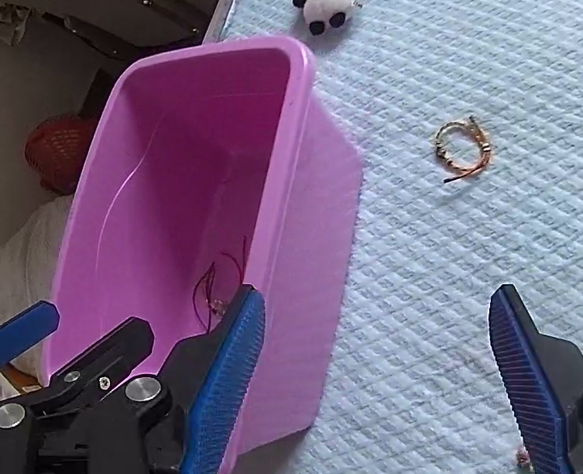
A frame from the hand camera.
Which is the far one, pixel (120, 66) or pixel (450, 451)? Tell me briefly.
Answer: Between pixel (450, 451) and pixel (120, 66), the one that lies farther from the camera is pixel (120, 66).
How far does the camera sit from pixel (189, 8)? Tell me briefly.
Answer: The camera sees pixel (189, 8) at a depth of 31.9in.
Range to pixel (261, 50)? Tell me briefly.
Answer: The camera sees pixel (261, 50) at a depth of 14.6in.
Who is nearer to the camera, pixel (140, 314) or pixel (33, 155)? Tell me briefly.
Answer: Looking at pixel (140, 314) and pixel (33, 155), what sits nearer the lens is pixel (140, 314).
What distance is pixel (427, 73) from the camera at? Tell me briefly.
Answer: From the lens, pixel (427, 73) is about 19.2in away.
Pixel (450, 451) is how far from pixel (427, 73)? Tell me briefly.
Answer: Between pixel (427, 73) and pixel (450, 451), the distance is 15.4in.
